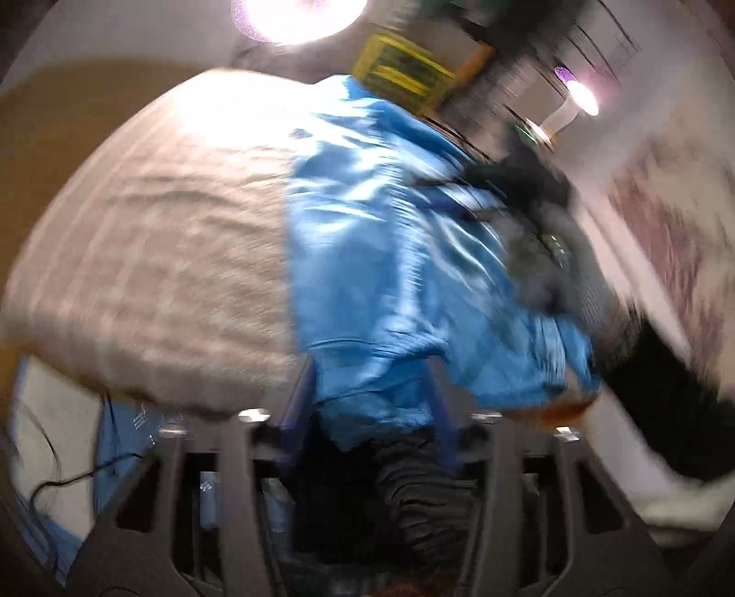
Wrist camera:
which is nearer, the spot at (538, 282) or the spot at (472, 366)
spot at (538, 282)
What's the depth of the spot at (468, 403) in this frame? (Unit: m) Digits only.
0.076
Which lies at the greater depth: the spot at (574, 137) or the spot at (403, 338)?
spot at (574, 137)
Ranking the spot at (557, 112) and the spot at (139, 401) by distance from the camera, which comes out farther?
spot at (557, 112)
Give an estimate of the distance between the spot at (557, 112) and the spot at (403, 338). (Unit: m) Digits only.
1.616
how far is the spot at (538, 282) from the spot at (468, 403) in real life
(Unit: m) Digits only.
0.201
